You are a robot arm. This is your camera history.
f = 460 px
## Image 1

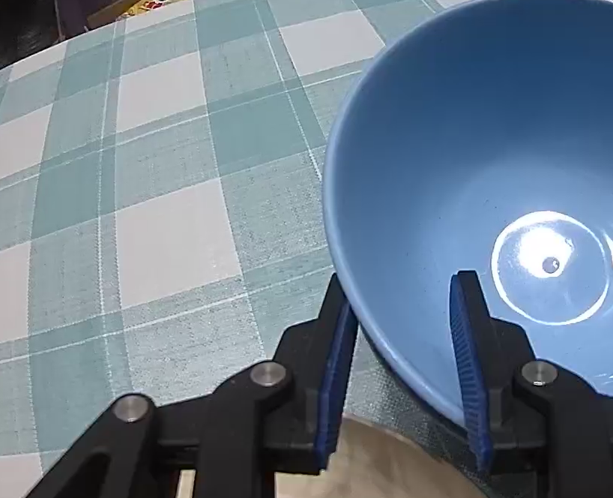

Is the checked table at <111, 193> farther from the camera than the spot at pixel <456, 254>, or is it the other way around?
Between the spot at pixel <456, 254> and the checked table at <111, 193>, the one that lies farther from the camera is the checked table at <111, 193>.

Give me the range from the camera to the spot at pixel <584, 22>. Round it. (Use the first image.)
The estimated depth of the spot at pixel <584, 22> from the camera is 0.14 m.

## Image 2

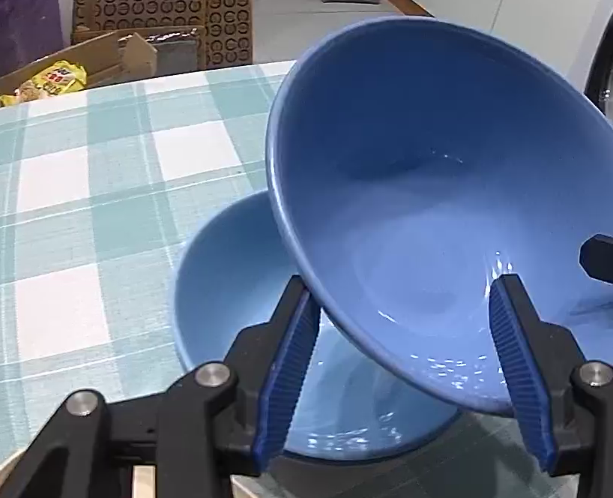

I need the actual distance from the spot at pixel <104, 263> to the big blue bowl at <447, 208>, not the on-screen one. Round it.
The estimated distance from the big blue bowl at <447, 208> to the spot at pixel <104, 263> is 0.27 m.

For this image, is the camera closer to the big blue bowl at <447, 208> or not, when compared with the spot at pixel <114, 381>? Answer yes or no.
Yes

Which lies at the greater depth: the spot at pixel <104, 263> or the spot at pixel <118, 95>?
Looking at the spot at pixel <104, 263> and the spot at pixel <118, 95>, the one further back is the spot at pixel <118, 95>.

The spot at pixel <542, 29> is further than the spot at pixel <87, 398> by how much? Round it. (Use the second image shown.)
Behind the spot at pixel <87, 398>, at a greater camera distance, sits the spot at pixel <542, 29>, by 1.06 m.

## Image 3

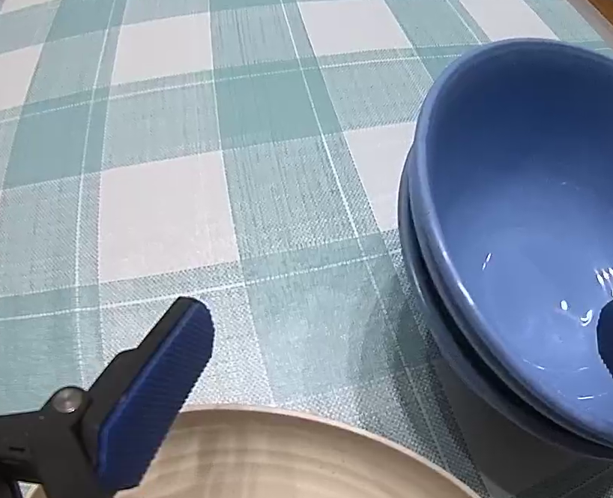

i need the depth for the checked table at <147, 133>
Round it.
Seen from the camera, the checked table at <147, 133> lies at a depth of 0.27 m.

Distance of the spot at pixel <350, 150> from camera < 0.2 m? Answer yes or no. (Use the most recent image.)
No

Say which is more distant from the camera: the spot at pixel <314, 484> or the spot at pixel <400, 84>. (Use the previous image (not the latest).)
When the spot at pixel <314, 484> and the spot at pixel <400, 84> are compared by camera distance, the farther is the spot at pixel <314, 484>.

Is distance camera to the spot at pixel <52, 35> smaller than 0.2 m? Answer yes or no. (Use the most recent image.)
No

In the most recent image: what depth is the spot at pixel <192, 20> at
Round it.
From the lens, the spot at pixel <192, 20> is about 0.33 m away.

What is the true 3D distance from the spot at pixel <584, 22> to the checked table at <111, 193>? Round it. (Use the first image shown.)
Between the spot at pixel <584, 22> and the checked table at <111, 193>, the distance is 0.30 m.

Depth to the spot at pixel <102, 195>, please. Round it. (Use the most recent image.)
Relative to the camera, the spot at pixel <102, 195> sits at a depth of 0.25 m.

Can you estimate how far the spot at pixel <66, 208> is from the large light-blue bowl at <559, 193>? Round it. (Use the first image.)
The real-world distance between the large light-blue bowl at <559, 193> and the spot at pixel <66, 208> is approximately 0.31 m.

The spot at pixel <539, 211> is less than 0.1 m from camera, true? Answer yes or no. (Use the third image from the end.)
No

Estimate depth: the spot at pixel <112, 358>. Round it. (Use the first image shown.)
Along the camera's viewing axis, the spot at pixel <112, 358> is 0.24 m out.

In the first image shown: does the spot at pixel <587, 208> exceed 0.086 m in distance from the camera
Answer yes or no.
Yes

